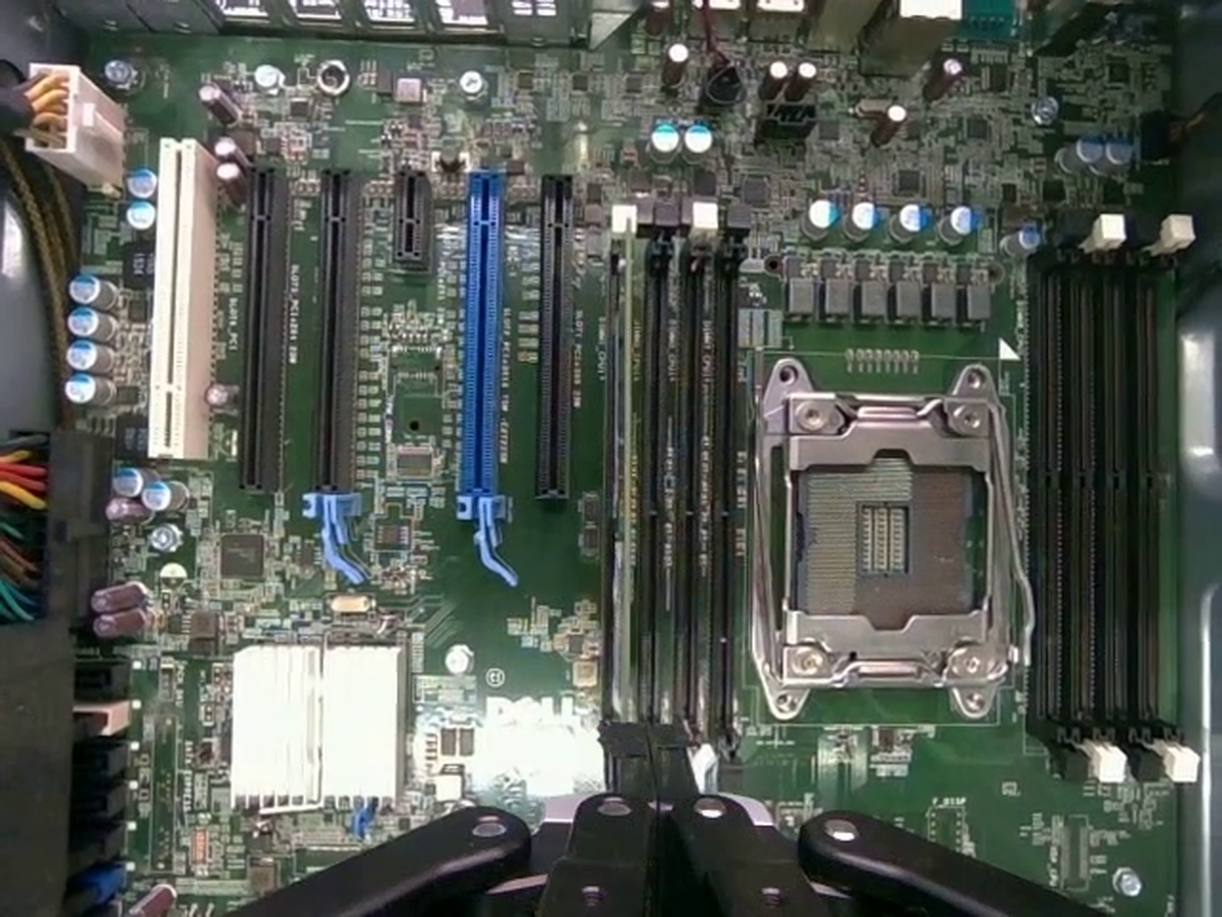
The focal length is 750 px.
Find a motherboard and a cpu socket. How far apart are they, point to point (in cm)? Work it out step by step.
Motherboard: at (697, 371), depth ≈ 21.7 cm
Cpu socket: at (888, 583), depth ≈ 21.7 cm
Difference across the image ≈ 8.2 cm
Depth difference = 21.7 − 21.7 = 0.0 cm
Total distance = √(difference across the image² + depth difference²) = √(8.2² + 0.0²) = 8.2 cm
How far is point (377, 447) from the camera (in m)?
0.21
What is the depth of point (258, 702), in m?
0.20
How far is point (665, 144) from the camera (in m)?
0.21
